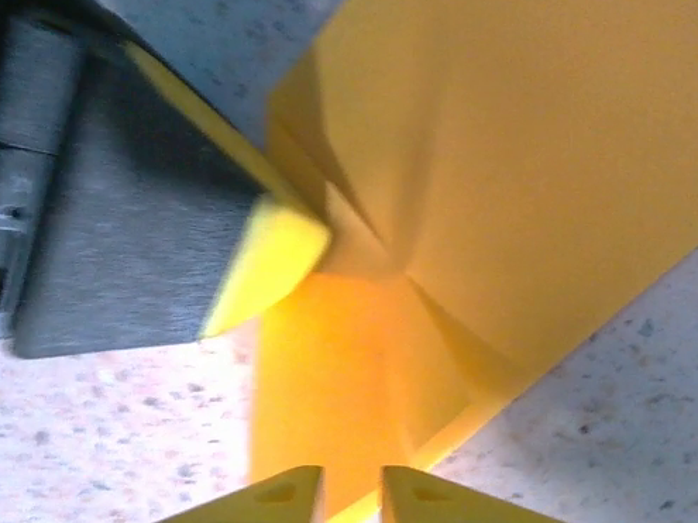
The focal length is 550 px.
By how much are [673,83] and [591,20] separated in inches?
0.88

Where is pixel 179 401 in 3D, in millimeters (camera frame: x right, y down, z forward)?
(-50, 41, 161)

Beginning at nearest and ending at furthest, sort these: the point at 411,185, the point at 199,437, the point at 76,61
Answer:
the point at 76,61, the point at 411,185, the point at 199,437

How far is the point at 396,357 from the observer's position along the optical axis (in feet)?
0.441

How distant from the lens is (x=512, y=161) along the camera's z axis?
0.421 feet

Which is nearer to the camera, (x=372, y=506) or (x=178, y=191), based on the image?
(x=178, y=191)

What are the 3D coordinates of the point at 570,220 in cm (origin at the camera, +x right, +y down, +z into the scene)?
(4.9, -0.9, 12.4)

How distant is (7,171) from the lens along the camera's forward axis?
0.091 metres

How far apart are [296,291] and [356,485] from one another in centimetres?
5.1

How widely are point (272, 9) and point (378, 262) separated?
0.075 metres

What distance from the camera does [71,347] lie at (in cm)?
10.4

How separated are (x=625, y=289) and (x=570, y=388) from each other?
2.5 centimetres

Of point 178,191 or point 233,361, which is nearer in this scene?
point 178,191

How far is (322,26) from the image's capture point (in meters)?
0.147

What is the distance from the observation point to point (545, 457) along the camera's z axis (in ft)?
0.407

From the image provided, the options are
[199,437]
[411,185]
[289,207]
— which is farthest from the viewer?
[199,437]

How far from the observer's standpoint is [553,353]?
0.406 ft

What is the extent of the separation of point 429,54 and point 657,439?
10.2 centimetres

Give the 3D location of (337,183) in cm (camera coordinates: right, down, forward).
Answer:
(-0.3, -2.0, 14.4)

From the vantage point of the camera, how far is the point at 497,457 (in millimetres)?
128

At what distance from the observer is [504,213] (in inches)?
5.07

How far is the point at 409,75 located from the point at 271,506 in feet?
0.345

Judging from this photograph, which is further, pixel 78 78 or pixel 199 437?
pixel 199 437
